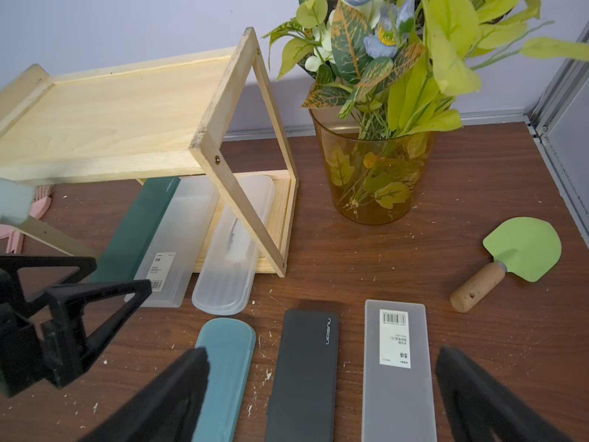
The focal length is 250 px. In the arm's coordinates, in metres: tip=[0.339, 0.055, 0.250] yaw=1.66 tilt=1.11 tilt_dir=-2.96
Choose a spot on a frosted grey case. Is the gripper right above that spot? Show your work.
Frosted grey case: at (398, 389)
Going straight down, the gripper lands at: (347, 401)
Gap right in the picture ≈ 0.055 m
Gap up in the picture ≈ 0.009 m
Picture right, in the arm's axes = (cos(yaw), sin(yaw)) = (cos(1.66), sin(1.66)) = (-0.089, 0.996)
Picture up, in the arm's axes = (-sin(yaw), cos(yaw)) = (-0.996, -0.089)
Move = gap right * picture right + gap up * picture up = 0.055 * (-0.089, 0.996) + 0.009 * (-0.996, -0.089) = (-0.014, 0.054) m
Goal = tip + move = (0.339, 0.055) + (-0.014, 0.054) = (0.325, 0.109) m
Length of the move = sqrt((-0.014)^2 + 0.054^2) = 0.056 m
Lined up (within 0.02 m)? 0.056 >= 0.02, so no
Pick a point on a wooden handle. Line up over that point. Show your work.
Wooden handle: at (469, 293)
Going straight down, the gripper lands at: (347, 401)
Gap right in the picture ≈ 0.151 m
Gap up in the picture ≈ 0.097 m
Picture right, in the arm's axes = (cos(yaw), sin(yaw)) = (cos(1.66), sin(1.66)) = (-0.089, 0.996)
Picture up, in the arm's axes = (-sin(yaw), cos(yaw)) = (-0.996, -0.089)
Move = gap right * picture right + gap up * picture up = 0.151 * (-0.089, 0.996) + 0.097 * (-0.996, -0.089) = (-0.110, 0.142) m
Goal = tip + move = (0.339, 0.055) + (-0.110, 0.142) = (0.229, 0.197) m
Length of the move = sqrt((-0.110)^2 + 0.142^2) = 0.180 m
Already lined up (within 0.02 m)? 0.180 >= 0.02, so no
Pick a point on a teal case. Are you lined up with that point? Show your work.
Teal case: at (226, 336)
Going straight down, the gripper lands at: (347, 401)
Gap right in the picture ≈ -0.153 m
Gap up in the picture ≈ 0.065 m
Picture right, in the arm's axes = (cos(yaw), sin(yaw)) = (cos(1.66), sin(1.66)) = (-0.089, 0.996)
Picture up, in the arm's axes = (-sin(yaw), cos(yaw)) = (-0.996, -0.089)
Move = gap right * picture right + gap up * picture up = -0.153 * (-0.089, 0.996) + 0.065 * (-0.996, -0.089) = (-0.051, -0.158) m
Goal = tip + move = (0.339, 0.055) + (-0.051, -0.158) = (0.288, -0.103) m
Length of the move = sqrt((-0.051)^2 + (-0.158)^2) = 0.166 m
Lined up (within 0.02 m)? 0.166 >= 0.02, so no
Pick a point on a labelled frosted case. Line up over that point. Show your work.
Labelled frosted case: at (167, 264)
Going straight down, the gripper lands at: (347, 401)
Gap right in the picture ≈ -0.254 m
Gap up in the picture ≈ 0.156 m
Picture right, in the arm's axes = (cos(yaw), sin(yaw)) = (cos(1.66), sin(1.66)) = (-0.089, 0.996)
Picture up, in the arm's axes = (-sin(yaw), cos(yaw)) = (-0.996, -0.089)
Move = gap right * picture right + gap up * picture up = -0.254 * (-0.089, 0.996) + 0.156 * (-0.996, -0.089) = (-0.133, -0.267) m
Goal = tip + move = (0.339, 0.055) + (-0.133, -0.267) = (0.206, -0.212) m
Length of the move = sqrt((-0.133)^2 + (-0.267)^2) = 0.298 m
Already lined up (within 0.02 m)? 0.298 >= 0.02, so no
